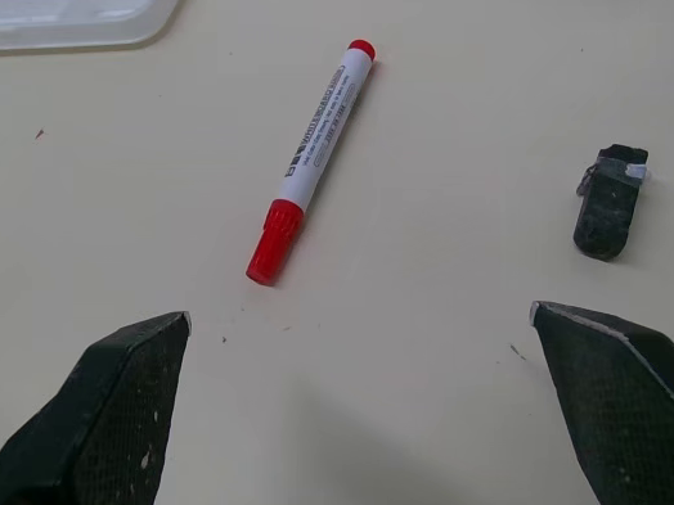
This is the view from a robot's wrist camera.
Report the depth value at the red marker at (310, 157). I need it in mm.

About 202 mm

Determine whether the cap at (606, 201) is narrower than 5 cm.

Yes

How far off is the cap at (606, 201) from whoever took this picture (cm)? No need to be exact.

About 17 cm

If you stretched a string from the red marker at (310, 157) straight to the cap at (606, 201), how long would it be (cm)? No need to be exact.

About 11 cm

